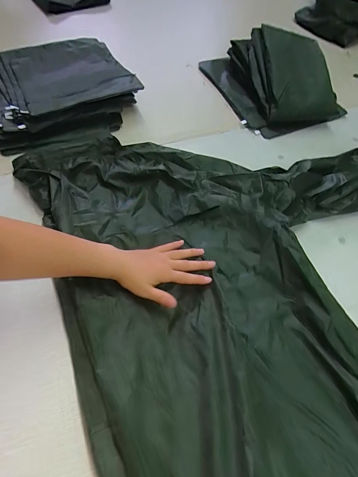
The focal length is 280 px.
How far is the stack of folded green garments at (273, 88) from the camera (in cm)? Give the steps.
Endpoints: (252, 29), (302, 128)
Physical size ≈ 30.4 cm
Apparent size = sqrt((302 - 252)^2 + (128 - 29)^2) = 111 px
Distance = focal length * physical size / apparent size = 280 * 30.4 / 111 = 76.7 cm
